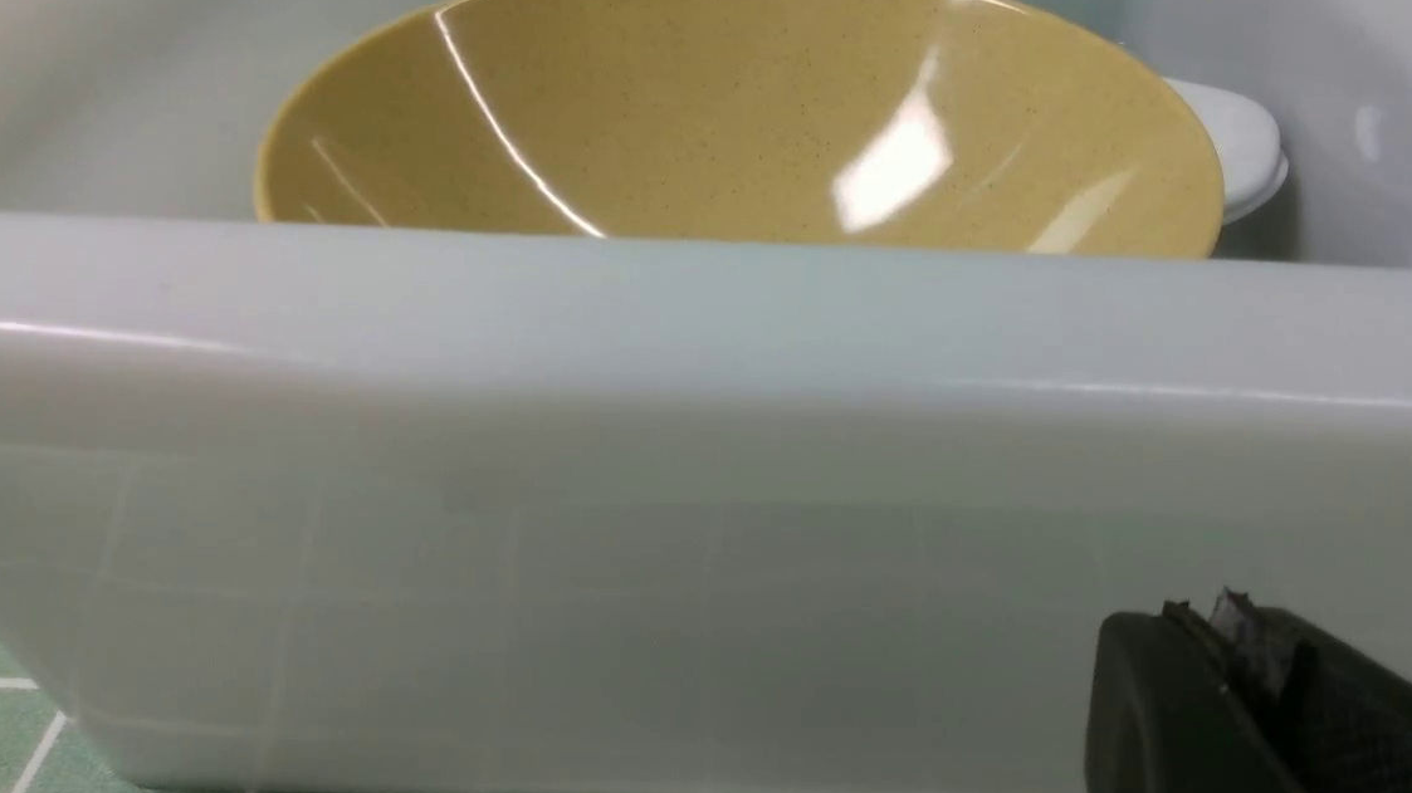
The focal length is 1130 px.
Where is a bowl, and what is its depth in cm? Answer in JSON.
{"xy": [656, 98], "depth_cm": 34.9}
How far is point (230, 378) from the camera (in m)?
0.123
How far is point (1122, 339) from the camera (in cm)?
13.2
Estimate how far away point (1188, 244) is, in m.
0.245
